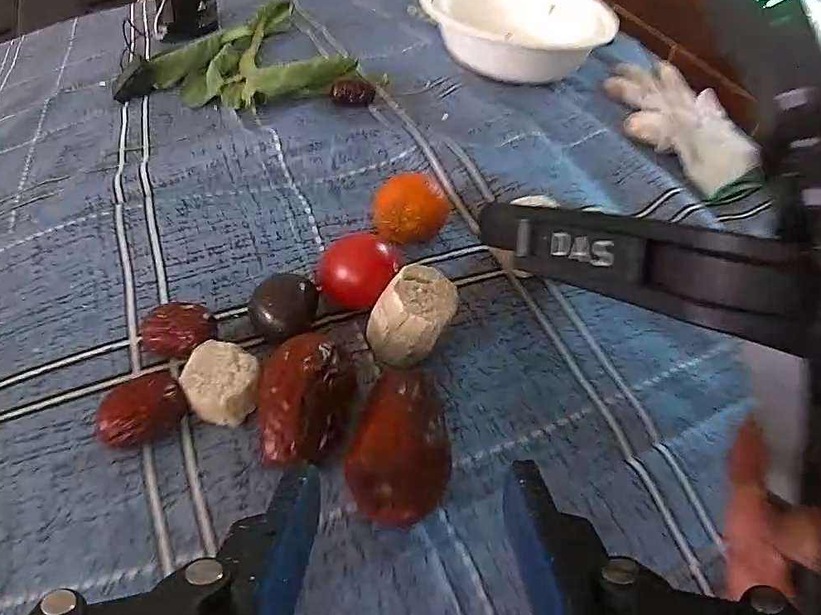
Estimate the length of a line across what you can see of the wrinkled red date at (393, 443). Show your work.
True size ≈ 2.8 cm
Opposite edges: (356, 430), (450, 464)
Apparent size = sqrt((450 - 356)^2 + (464 - 430)^2) = 100 px
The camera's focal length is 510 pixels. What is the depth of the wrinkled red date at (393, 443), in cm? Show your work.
Distance from the camera = focal length * true size / apparent size = 510 * 2.8 / 100 = 14.3 cm
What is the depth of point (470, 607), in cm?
13.1
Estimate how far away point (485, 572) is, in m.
0.138
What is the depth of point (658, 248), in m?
0.097
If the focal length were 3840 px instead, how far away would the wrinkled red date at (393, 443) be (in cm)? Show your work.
Distance from the camera = focal length * true size / apparent size = 3840 * 2.8 / 100 = 107.5 cm
